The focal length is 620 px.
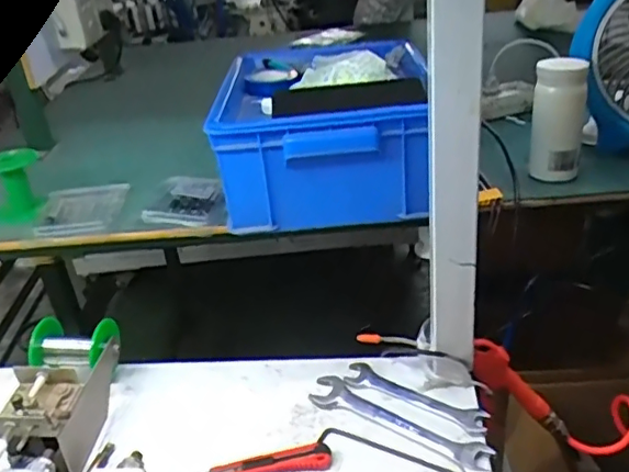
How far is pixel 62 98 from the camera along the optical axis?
124.9cm

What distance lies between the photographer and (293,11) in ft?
5.824

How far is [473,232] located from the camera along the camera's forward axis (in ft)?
1.831

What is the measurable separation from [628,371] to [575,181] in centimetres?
51.3

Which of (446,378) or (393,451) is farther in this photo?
(446,378)

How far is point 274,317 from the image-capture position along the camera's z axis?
137.0 centimetres

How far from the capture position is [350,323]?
125.2cm

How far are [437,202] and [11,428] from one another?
42.9cm

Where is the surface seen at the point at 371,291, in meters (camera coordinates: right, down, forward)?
(0.110, 0.106, 1.192)

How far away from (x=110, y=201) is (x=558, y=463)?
33.47 inches

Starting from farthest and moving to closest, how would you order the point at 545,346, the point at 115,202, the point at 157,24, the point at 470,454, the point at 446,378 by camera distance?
the point at 157,24
the point at 545,346
the point at 115,202
the point at 446,378
the point at 470,454

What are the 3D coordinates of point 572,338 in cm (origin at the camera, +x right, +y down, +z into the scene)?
(50.1, 19.9, 120.5)

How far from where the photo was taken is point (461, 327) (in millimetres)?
623

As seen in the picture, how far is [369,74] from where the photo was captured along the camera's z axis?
2.351 ft

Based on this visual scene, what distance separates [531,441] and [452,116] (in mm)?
759

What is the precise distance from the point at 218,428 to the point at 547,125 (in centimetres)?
51.4

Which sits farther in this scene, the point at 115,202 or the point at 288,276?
the point at 288,276

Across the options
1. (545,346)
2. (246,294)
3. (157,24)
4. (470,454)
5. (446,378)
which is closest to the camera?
(470,454)

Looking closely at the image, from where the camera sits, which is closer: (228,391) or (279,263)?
(228,391)

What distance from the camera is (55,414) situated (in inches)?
21.96

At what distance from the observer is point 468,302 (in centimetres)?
60.8

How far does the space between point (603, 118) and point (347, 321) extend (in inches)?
25.19

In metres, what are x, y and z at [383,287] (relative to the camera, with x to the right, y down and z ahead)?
(0.131, 0.097, 1.178)
